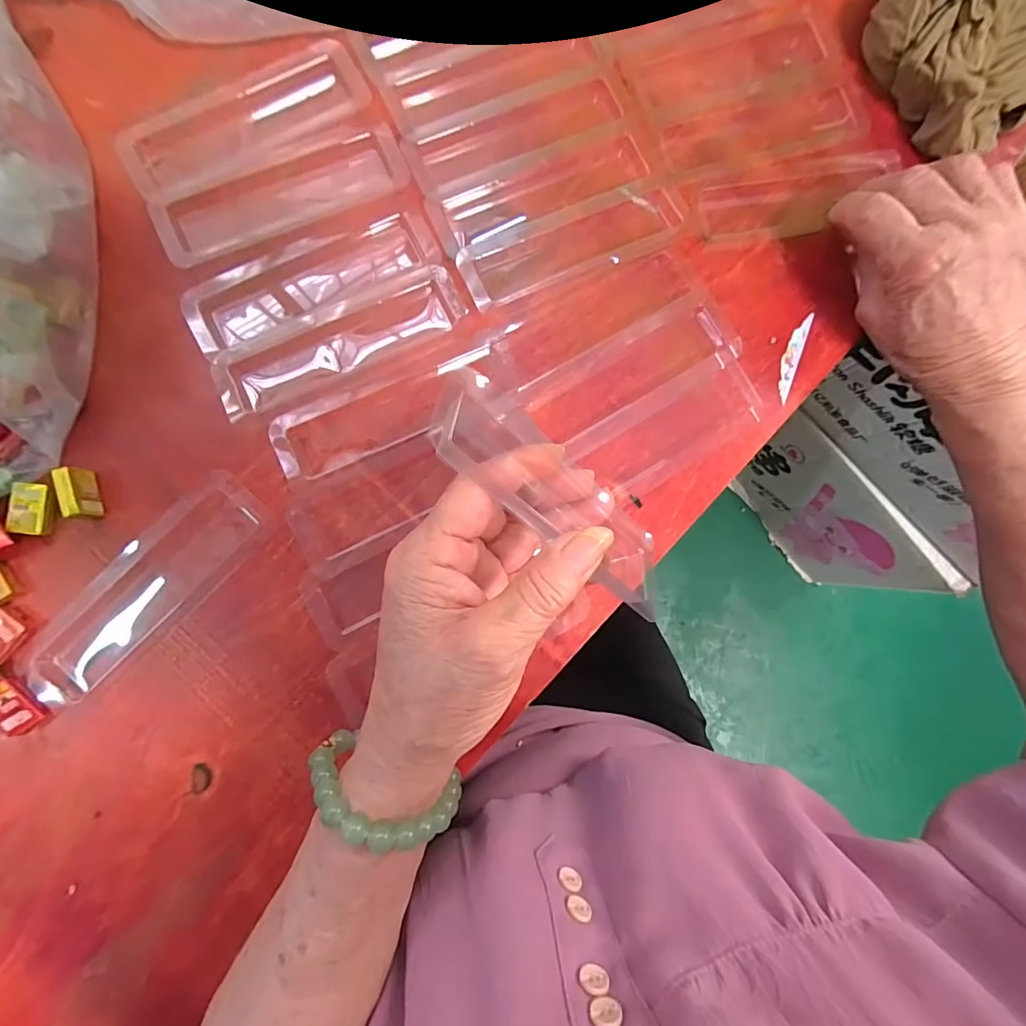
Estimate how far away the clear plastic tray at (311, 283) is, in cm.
27.1
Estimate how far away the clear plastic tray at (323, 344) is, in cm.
26.8
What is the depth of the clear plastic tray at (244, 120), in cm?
27.3
